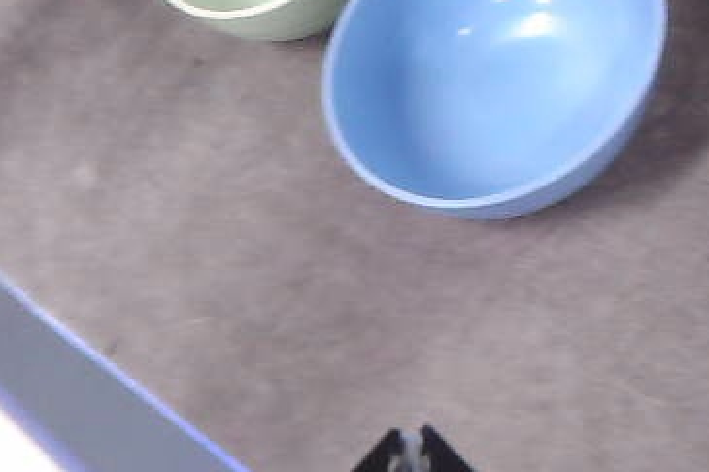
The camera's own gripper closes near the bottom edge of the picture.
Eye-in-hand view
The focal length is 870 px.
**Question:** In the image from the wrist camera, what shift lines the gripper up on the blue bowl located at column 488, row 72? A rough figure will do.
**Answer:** Correction is 4 cm right and 2 cm up.

